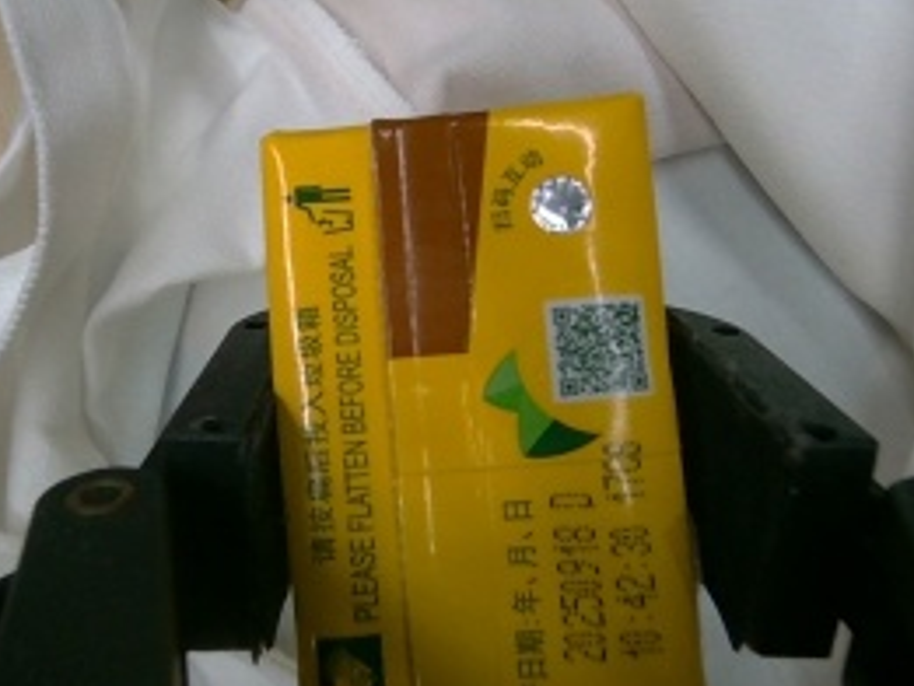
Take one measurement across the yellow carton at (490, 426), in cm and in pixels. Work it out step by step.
Physical span ≈ 3.9 cm
Edges: (281, 448), (674, 408)
Span in pixels = √((674 - 281)² + (448 - 408)²) = 395 px
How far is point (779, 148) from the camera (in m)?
0.17
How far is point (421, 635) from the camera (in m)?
0.08
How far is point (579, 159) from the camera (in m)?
0.08
